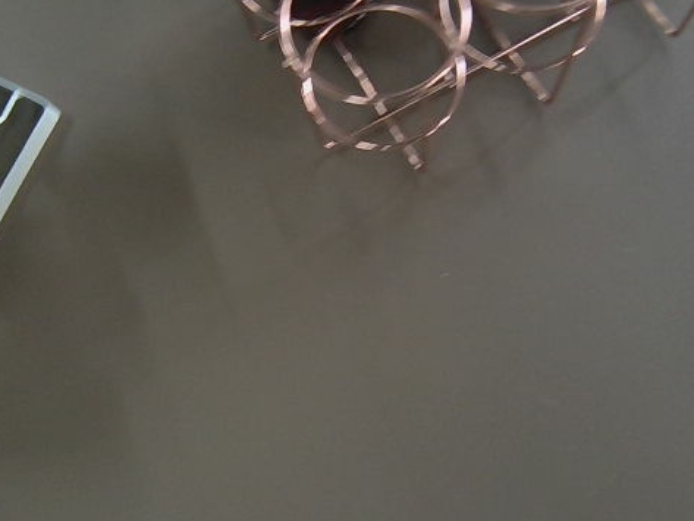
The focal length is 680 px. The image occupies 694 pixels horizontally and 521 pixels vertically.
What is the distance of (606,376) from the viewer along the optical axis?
37.4 centimetres

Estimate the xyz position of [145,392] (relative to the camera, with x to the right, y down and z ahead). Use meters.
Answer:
(-0.118, 0.078, 0.399)

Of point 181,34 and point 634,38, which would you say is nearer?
point 634,38

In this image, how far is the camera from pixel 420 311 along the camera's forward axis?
390 millimetres

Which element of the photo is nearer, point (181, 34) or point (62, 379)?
point (62, 379)

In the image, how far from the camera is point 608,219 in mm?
388

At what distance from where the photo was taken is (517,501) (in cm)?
36.8

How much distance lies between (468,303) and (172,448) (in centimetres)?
19.0

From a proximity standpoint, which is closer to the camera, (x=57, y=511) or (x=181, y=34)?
(x=57, y=511)

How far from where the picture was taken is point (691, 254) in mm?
380

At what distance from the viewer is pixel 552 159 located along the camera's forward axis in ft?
1.303

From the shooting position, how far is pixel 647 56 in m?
0.402

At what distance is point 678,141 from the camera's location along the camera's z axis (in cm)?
39.1

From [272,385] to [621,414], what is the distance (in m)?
0.193

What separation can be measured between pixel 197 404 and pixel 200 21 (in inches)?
9.46

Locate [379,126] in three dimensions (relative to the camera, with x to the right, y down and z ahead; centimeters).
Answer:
(1.9, -8.0, 41.2)

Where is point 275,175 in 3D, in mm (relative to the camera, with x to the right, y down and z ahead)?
(-44, -52, 413)

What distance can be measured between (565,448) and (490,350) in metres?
0.065

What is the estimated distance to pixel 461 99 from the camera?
40.7 cm

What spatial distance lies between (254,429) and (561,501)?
0.565ft

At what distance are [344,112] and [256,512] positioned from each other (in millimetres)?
240
